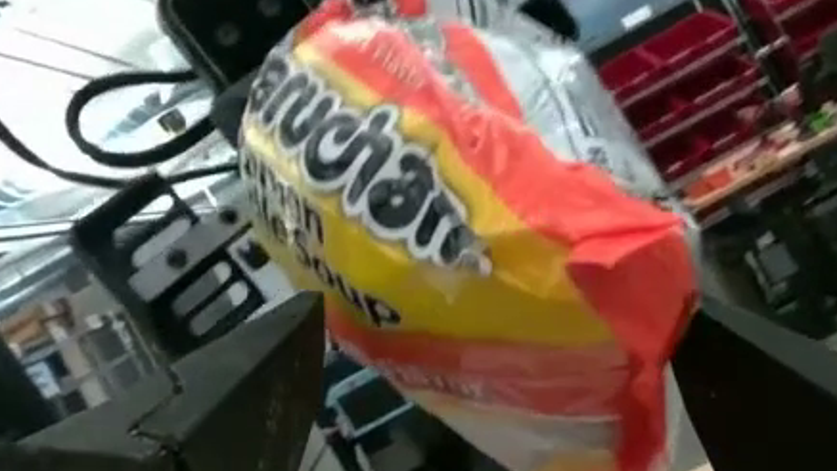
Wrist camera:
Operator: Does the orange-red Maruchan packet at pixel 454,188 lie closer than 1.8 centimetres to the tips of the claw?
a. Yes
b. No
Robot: b
